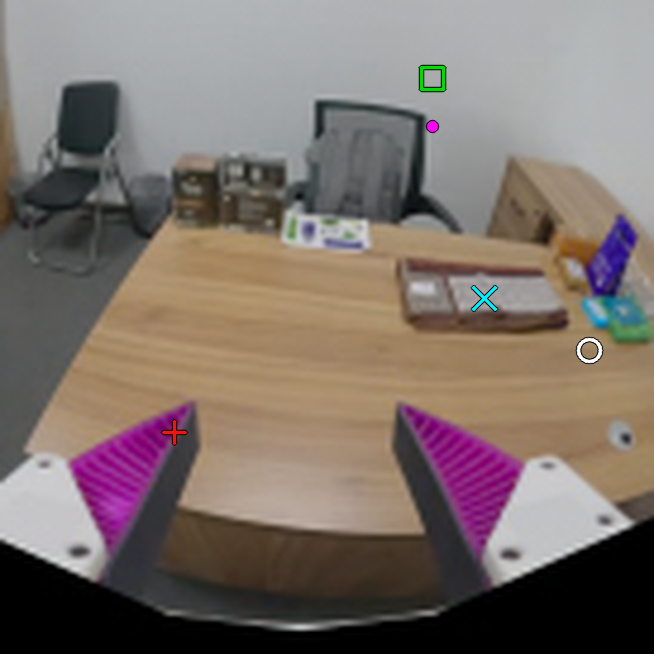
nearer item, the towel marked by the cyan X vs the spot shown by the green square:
The towel marked by the cyan X
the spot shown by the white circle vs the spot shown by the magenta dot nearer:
The spot shown by the white circle
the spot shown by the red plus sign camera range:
0.13 meters
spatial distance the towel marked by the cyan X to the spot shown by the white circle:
0.26 meters
